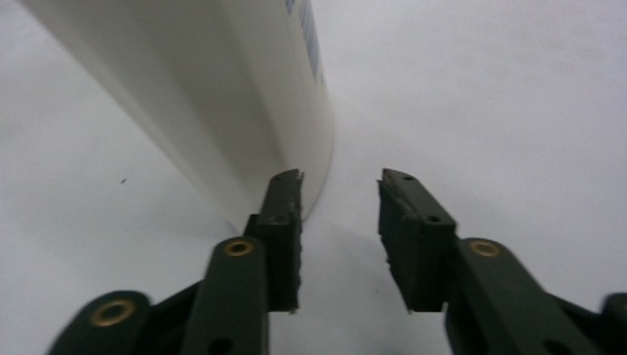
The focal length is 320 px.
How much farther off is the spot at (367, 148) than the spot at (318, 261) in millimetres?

24 millimetres.

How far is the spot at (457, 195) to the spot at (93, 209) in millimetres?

180 millimetres.

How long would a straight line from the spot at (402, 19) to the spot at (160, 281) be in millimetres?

201 millimetres.

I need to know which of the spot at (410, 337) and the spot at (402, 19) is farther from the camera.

The spot at (402, 19).

